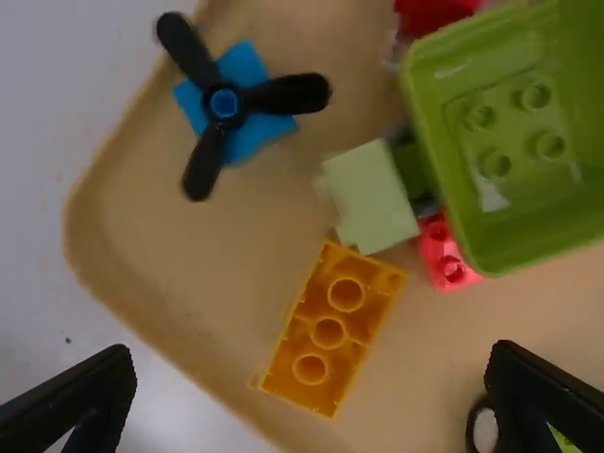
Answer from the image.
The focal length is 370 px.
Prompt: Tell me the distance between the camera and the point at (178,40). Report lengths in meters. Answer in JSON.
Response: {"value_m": 0.128}

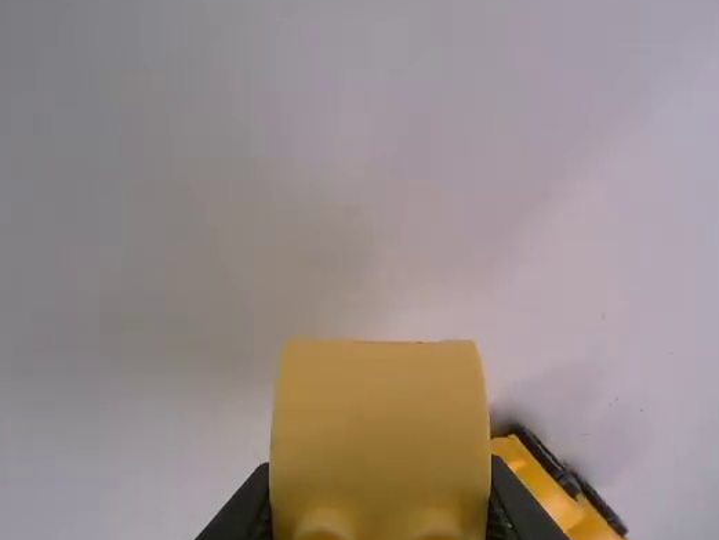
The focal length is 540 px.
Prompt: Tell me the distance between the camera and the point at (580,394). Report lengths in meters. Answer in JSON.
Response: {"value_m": 0.178}

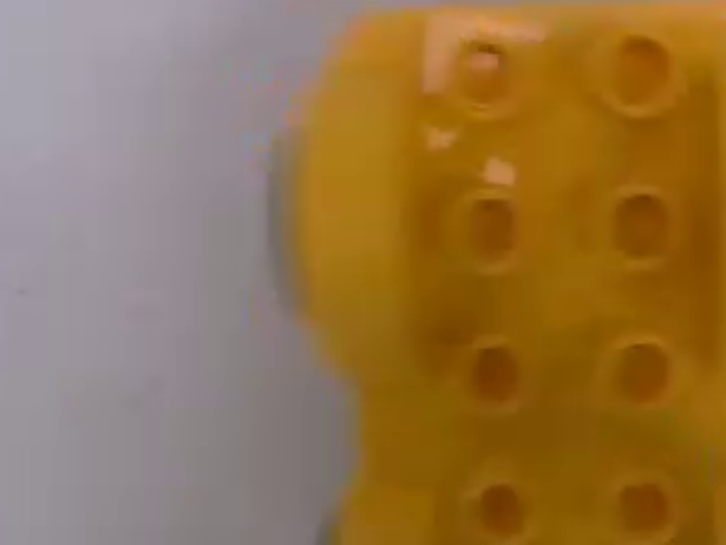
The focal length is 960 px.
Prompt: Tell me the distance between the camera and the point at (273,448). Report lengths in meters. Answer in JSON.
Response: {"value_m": 0.135}

